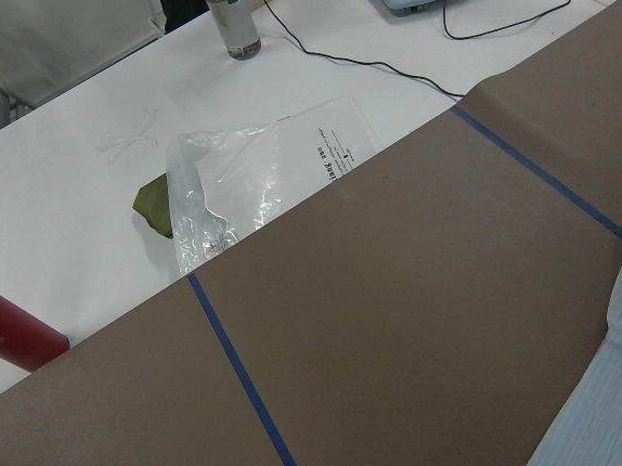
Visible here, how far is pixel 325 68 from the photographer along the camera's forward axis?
0.931 meters

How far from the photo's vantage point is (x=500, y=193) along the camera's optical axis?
574 mm

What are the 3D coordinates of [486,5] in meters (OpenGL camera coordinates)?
(0.320, 0.415, -0.927)

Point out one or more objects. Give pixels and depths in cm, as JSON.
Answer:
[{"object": "plastic bag", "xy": [253, 181], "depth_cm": 78.0}, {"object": "red cylinder", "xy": [2, 327], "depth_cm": 61.2}]

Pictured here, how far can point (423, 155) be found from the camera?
0.630 m

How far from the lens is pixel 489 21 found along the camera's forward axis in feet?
2.956

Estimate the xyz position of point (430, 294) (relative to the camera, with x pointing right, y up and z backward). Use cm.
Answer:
(12.4, -6.4, -52.5)

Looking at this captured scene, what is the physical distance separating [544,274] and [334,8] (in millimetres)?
745

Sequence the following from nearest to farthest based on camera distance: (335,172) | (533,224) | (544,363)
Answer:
(544,363), (533,224), (335,172)

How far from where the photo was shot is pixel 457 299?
51.5 cm

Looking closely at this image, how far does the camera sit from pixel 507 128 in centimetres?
62.3

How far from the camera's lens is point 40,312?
0.759 m

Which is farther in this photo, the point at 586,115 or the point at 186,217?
the point at 186,217

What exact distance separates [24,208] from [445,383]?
2.599 ft

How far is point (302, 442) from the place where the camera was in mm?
471

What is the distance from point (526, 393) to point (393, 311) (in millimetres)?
143

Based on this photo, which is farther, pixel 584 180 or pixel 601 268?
pixel 584 180

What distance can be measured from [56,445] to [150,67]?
0.790 m
